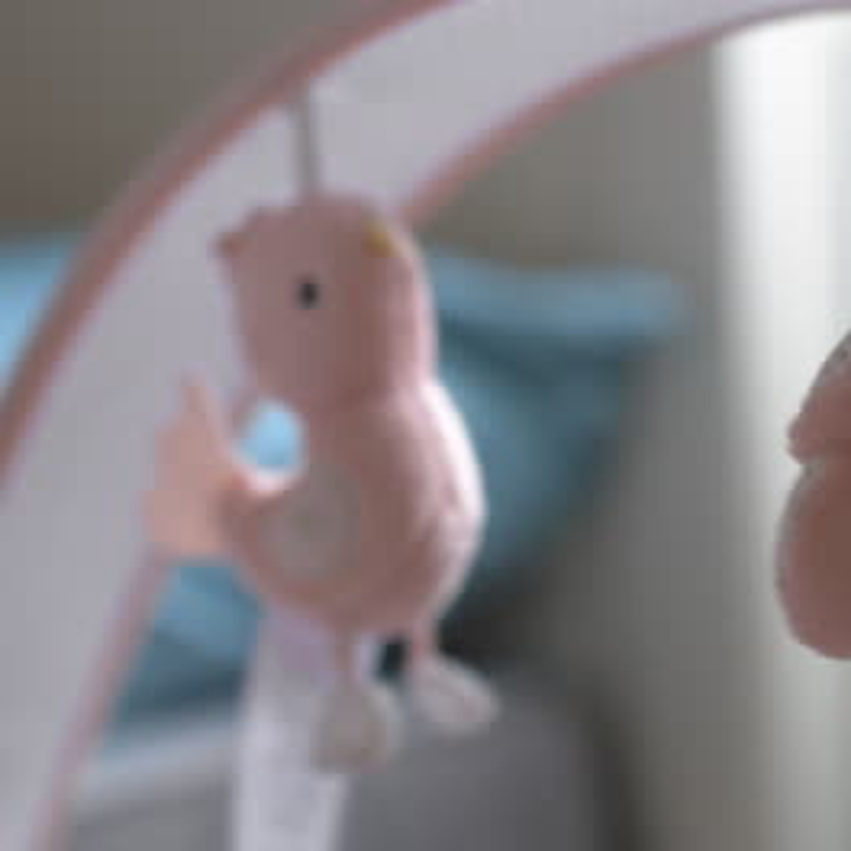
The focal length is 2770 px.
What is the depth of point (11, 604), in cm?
70.6
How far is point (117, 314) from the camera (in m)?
0.694
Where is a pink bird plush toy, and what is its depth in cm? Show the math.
Pixel: (356, 465)
Edges: (304, 201), (381, 755)
Span in the image = sqrt((381 - 304)**2 + (755 - 201)**2) = 559 px
True span ~ 12.4 cm
Distance = focal length * true span / span in the image = 2770 * 12.4 / 559 = 61.4 cm
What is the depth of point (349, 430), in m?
0.610
